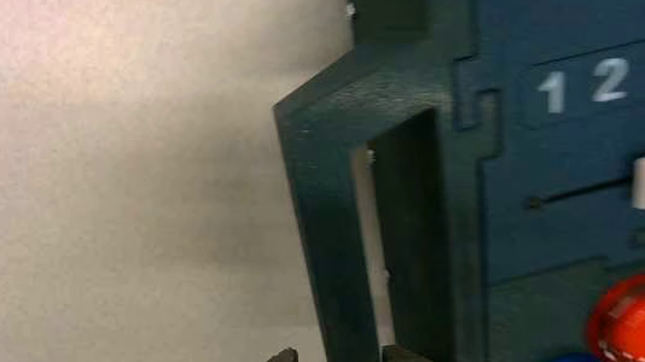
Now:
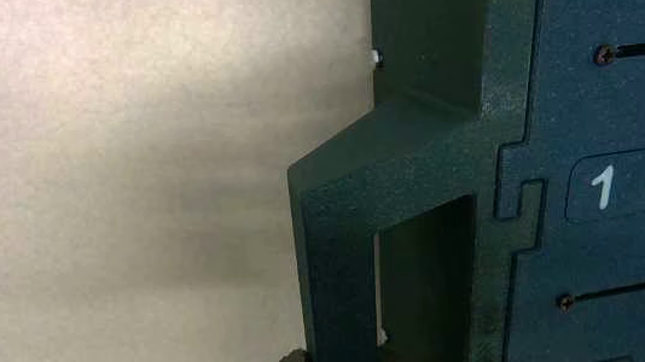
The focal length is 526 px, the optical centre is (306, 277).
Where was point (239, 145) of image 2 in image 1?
out of view
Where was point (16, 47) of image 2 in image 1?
out of view
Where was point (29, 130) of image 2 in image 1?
out of view
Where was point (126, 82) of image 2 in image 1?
out of view
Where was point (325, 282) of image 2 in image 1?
moved
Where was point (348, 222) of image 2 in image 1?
moved
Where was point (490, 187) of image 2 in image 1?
moved
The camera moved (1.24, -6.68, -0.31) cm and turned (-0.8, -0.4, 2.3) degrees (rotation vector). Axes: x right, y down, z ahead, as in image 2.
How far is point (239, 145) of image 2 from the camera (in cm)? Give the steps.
In image 1: out of view, so can't triangulate
Depth by eye ≈ 18.4 cm
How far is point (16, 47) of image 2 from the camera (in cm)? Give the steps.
In image 1: out of view, so can't triangulate
Depth by eye ≈ 15.9 cm
